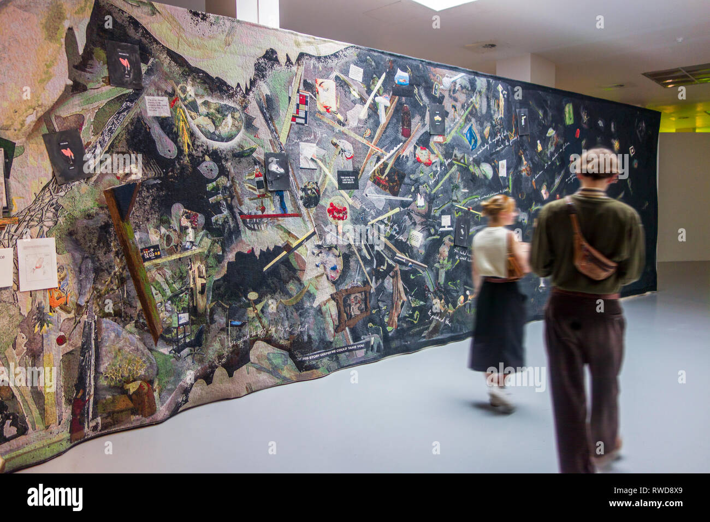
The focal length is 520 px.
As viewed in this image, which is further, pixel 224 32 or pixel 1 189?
pixel 224 32

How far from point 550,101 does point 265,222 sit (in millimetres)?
3969

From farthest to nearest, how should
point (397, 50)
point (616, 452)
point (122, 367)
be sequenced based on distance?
point (397, 50) > point (122, 367) > point (616, 452)

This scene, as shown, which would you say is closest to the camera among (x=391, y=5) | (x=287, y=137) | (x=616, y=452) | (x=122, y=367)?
(x=616, y=452)

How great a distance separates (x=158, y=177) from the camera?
3.18 m

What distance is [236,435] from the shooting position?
300 cm

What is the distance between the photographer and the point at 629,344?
4844 mm

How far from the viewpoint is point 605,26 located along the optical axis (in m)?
5.83

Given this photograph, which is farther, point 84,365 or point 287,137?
point 287,137

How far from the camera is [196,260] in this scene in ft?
11.0

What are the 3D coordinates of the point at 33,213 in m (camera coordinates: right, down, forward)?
(-1.68, -0.25, 2.73)

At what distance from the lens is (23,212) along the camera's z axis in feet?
8.86

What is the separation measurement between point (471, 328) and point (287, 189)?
2.48 metres

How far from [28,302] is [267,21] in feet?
7.99

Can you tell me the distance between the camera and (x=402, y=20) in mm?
5566

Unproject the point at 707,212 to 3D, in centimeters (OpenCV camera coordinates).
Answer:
(826, -113, 1225)

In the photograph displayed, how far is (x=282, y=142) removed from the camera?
12.3 ft

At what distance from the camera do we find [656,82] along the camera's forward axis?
884 cm

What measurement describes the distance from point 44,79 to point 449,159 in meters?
3.33

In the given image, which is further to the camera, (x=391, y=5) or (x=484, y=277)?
(x=391, y=5)

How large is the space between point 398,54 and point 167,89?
2079 millimetres

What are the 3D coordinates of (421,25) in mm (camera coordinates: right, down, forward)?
(732, -2594, 5770)

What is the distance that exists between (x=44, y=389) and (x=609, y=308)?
2794 millimetres
